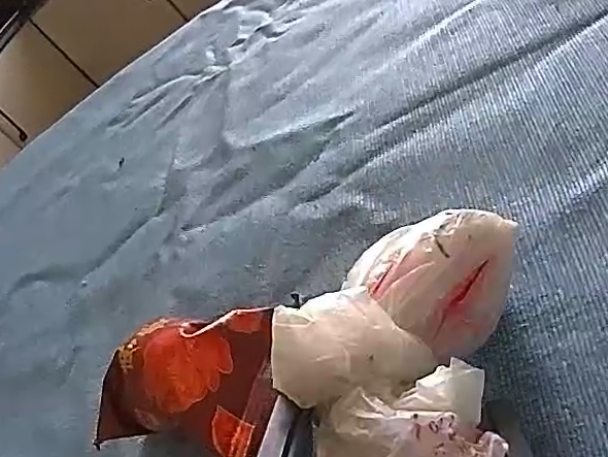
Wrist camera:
Q: Considering only width, is the white package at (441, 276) too wide to pass between fingers opened to 10mm?
A) No B) Yes
A: B
Q: which way must the white package travel sideways to end up centred in the photo?
A) right B) left
A: B
